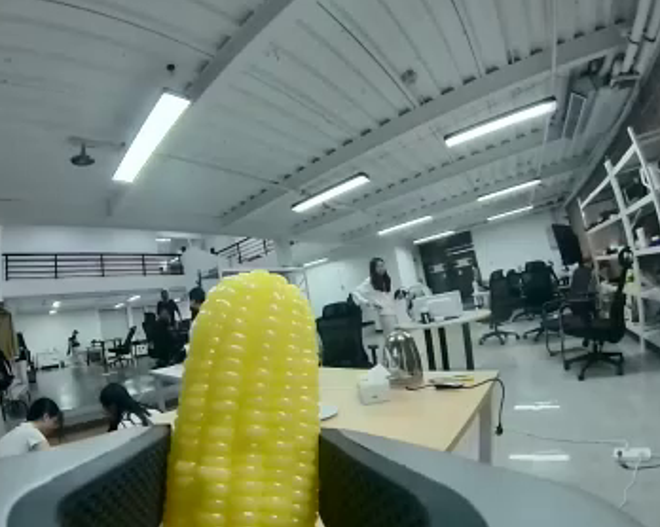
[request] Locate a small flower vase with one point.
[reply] Small flower vase not visible.
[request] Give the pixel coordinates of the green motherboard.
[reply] Green motherboard not found.
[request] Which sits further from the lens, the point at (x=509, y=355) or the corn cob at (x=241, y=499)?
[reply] point at (x=509, y=355)
